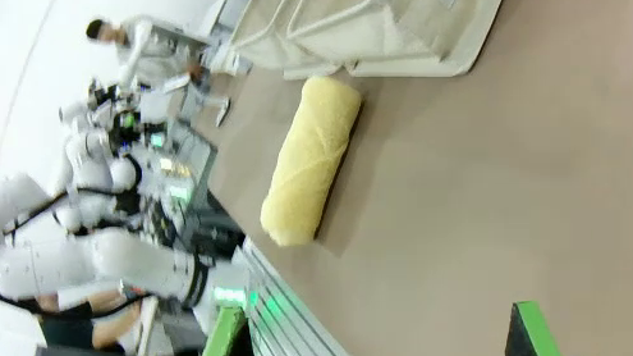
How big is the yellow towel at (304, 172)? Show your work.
Real size ~ 22.1 cm
Opposite edges: (279, 245), (337, 81)
Size in pixels = sqrt((337 - 279)**2 + (245 - 81)**2) = 174 px
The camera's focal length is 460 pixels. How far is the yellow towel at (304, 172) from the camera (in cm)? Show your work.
Distance = focal length * real size / size in pixels = 460 * 22.1 / 174 = 58.4 cm
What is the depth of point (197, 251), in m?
2.04
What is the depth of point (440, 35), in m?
0.43
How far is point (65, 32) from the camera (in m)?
3.26
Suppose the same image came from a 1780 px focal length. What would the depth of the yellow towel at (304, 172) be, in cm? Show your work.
Distance = focal length * real size / size in pixels = 1780 * 22.1 / 174 = 226.1 cm
